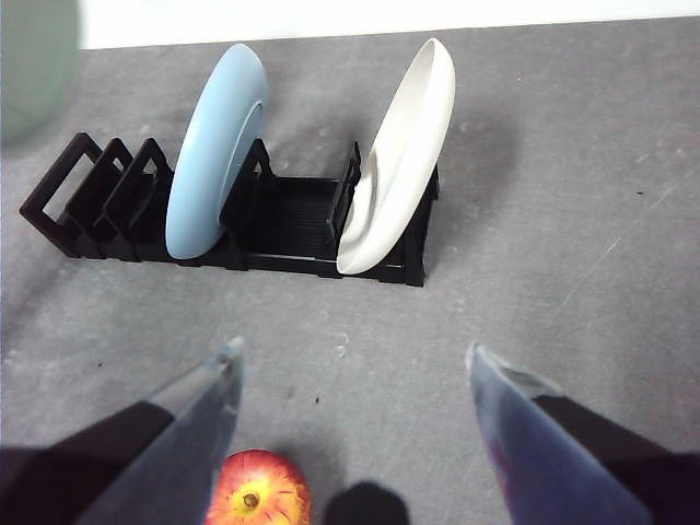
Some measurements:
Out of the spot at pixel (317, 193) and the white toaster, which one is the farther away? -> no white toaster in this image
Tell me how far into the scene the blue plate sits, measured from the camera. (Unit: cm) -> 36.5 centimetres
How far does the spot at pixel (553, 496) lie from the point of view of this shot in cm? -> 9.0 centimetres
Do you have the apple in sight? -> yes
